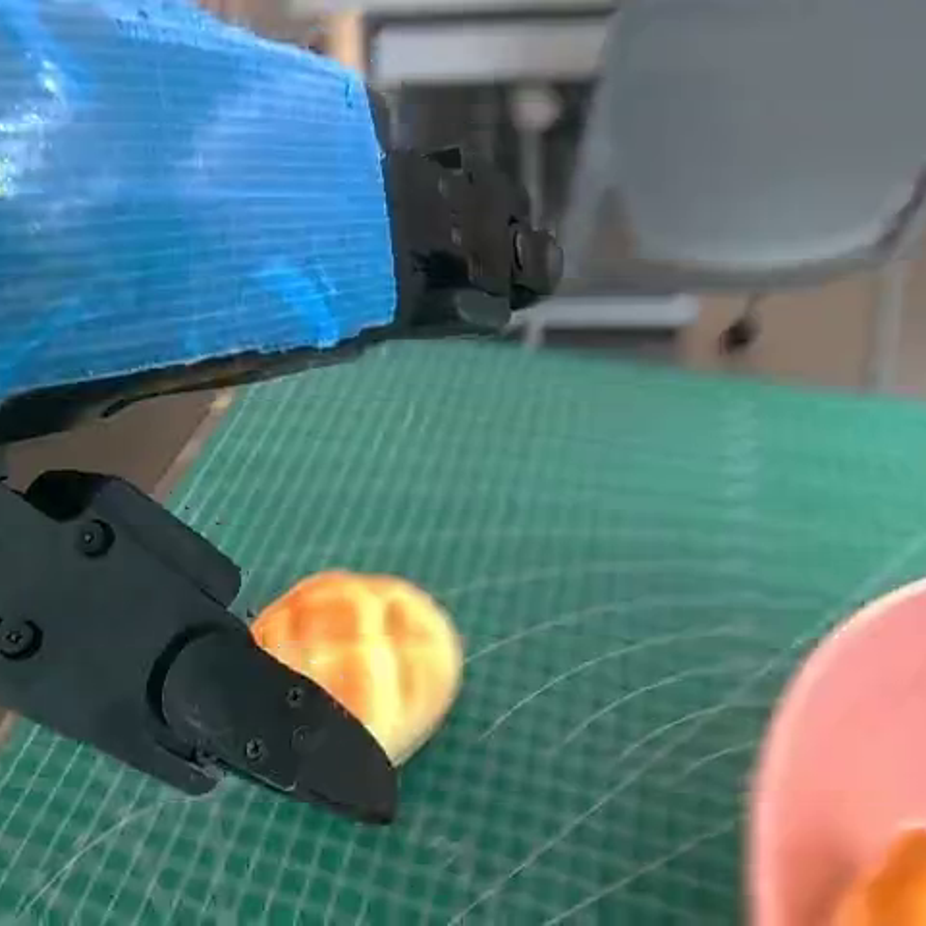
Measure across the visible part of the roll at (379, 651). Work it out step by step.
Physical span: about 7.1 cm
Opposite edges: (300, 580), (448, 713)
Span in pixels = sqrt((448 - 300)^2 + (713 - 580)^2) = 199 px
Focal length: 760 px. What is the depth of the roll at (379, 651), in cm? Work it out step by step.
Depth = focal length * physical span / span in pixels = 760 * 7.1 / 199 = 27.1 cm
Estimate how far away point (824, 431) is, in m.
0.385
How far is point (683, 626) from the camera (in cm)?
30.8
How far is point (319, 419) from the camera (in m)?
0.406
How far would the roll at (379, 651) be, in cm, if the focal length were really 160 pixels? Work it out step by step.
Depth = focal length * physical span / span in pixels = 160 * 7.1 / 199 = 5.7 cm
